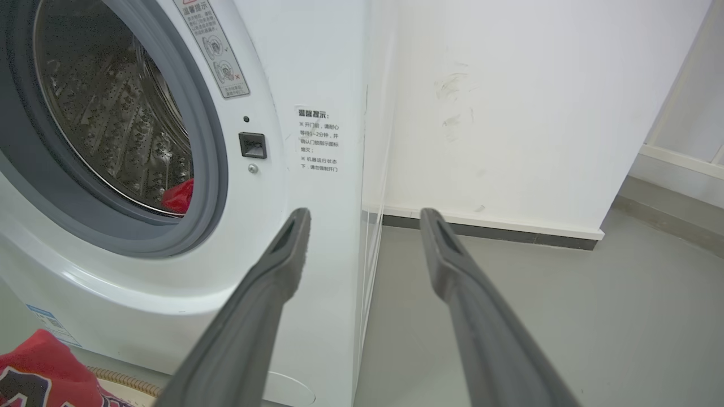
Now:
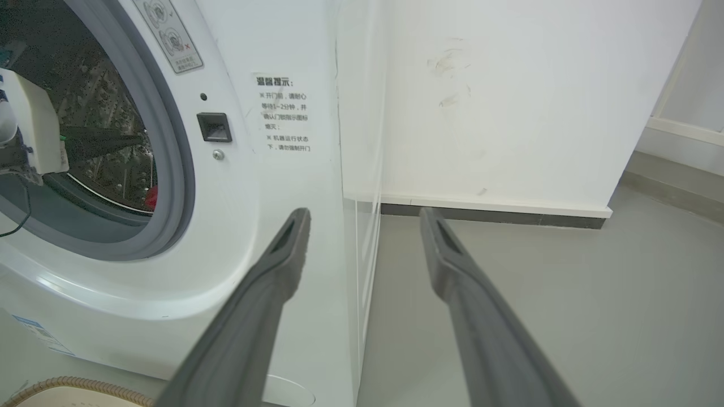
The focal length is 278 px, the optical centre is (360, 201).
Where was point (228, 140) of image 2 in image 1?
[264, 157]
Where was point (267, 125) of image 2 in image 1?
[302, 148]
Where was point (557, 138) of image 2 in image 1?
[554, 162]
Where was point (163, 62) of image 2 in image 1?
[214, 87]
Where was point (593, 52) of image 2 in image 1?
[589, 83]
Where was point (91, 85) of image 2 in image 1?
[116, 89]
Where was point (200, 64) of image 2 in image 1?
[247, 92]
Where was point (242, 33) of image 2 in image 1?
[290, 73]
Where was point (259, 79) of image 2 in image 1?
[300, 111]
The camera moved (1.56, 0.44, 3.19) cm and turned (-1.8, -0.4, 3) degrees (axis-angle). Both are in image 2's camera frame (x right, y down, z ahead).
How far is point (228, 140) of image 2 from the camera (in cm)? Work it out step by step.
Match in image 1: (264, 157)
Lens distortion: small
With the camera's turn undone = (264, 157) rotated by (1.8, 0.4, -3) degrees = (263, 153)
Disparity in x = 263 - 228 = 35 px
Pixels from centre = 263 - 360 = -97 px
Depth = (focal length * move right - pixels from centre * move ahead) / disparity = (278 * 1.56 - (-97) * 3.19) / 35 = (433.68 - (-309.43)) / 35 = 743.11 / 35 = 21.2 cm
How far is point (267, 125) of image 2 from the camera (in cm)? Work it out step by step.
Match in image 1: (302, 148)
Lens distortion: small
With the camera's turn undone = (302, 148) rotated by (1.8, 0.4, -3) degrees = (301, 142)
Disparity in x = 301 - 267 = 34 px
Pixels from centre = 301 - 360 = -59 px
Depth = (focal length * move right - pixels from centre * move ahead) / disparity = (278 * 1.56 - (-59) * 3.19) / 34 = (433.68 - (-188.21)) / 34 = 621.89 / 34 = 18.3 cm
